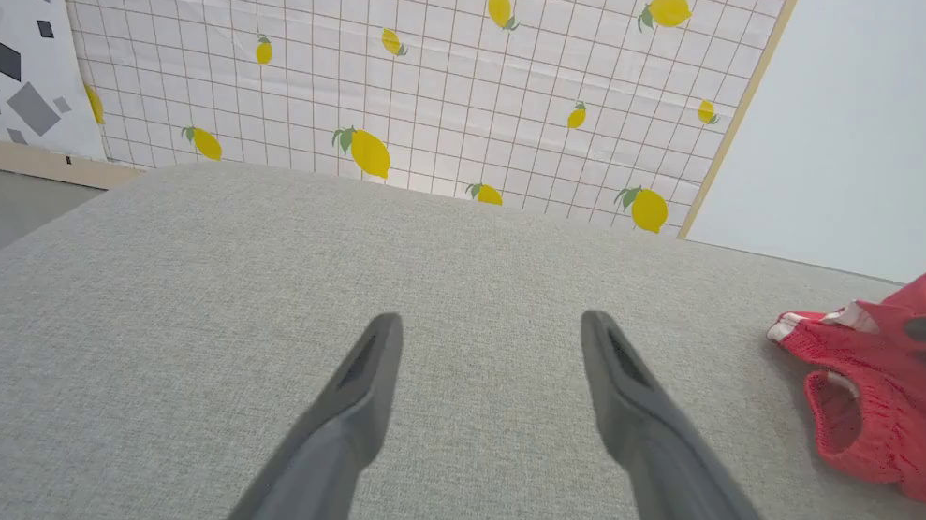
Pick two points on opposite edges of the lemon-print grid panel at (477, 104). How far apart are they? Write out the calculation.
Physical size ≈ 124.0 cm
Endpoints: (103, 104), (744, 104)
Apparent size = 744 - 103 = 641 px
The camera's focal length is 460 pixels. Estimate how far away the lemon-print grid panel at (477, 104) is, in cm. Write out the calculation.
Distance from the camera = focal length · physical size / apparent size = 460 · 124.0 / 641 = 89.0 cm
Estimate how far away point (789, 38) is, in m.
0.870
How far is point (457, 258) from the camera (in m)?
0.331
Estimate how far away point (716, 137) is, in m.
0.853
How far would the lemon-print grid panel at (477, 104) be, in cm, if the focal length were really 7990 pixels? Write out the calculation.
Distance from the camera = focal length · physical size / apparent size = 7990 · 124.0 / 641 = 1545.6 cm
